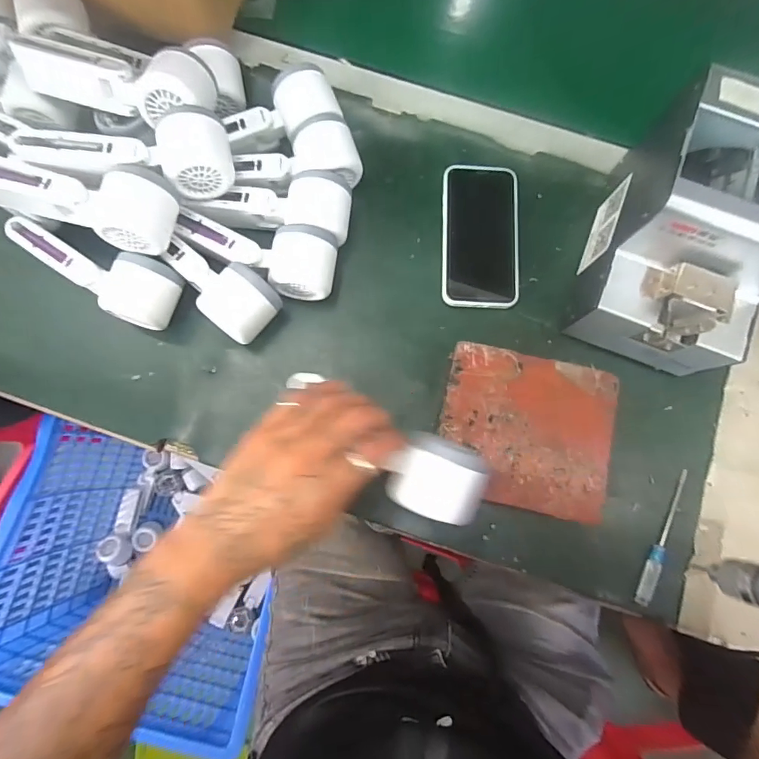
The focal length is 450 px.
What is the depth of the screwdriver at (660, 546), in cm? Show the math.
Opposite edges: (685, 469), (640, 606)
Real size across the line of sight ≈ 12.8 cm
Size in the image = √((685 - 640)² + (606 - 469)²) = 144 px
Distance from the camera = focal length × real size / size in the image = 450 × 12.8 / 144 = 40.0 cm
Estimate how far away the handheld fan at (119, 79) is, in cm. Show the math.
Opposite edges: (22, 72), (217, 90)
Real size across the line of sight ≈ 17.3 cm
Size in the image = √((217 - 22)² + (90 - 72)²) = 196 px
Distance from the camera = focal length × real size / size in the image = 450 × 17.3 / 196 = 39.7 cm
